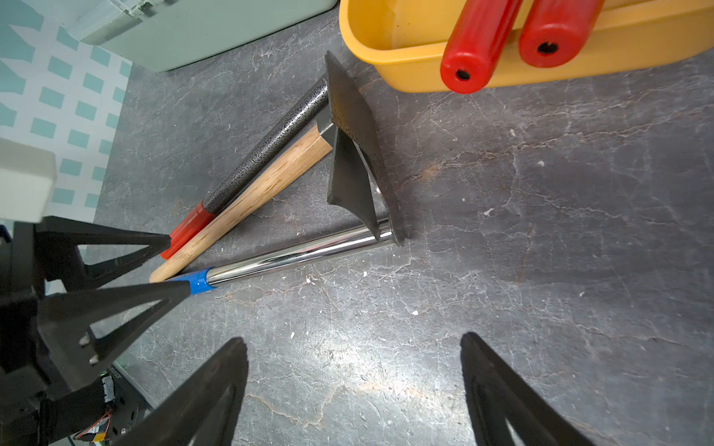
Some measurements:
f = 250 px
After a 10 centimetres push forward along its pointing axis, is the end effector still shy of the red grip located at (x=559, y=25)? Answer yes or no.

No

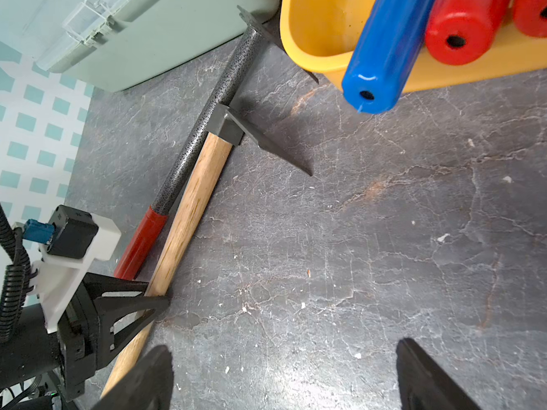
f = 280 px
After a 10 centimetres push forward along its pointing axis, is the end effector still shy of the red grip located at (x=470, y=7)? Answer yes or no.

No

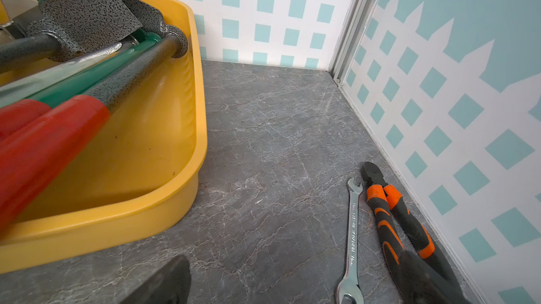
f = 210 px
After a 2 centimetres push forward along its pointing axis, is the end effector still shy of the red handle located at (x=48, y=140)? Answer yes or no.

Yes

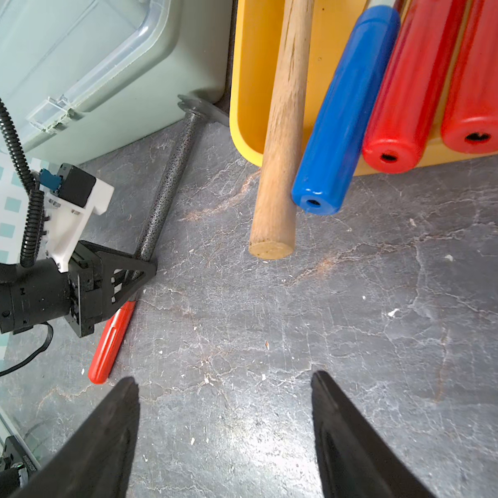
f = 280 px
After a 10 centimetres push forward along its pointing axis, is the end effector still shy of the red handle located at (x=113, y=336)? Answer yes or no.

Yes

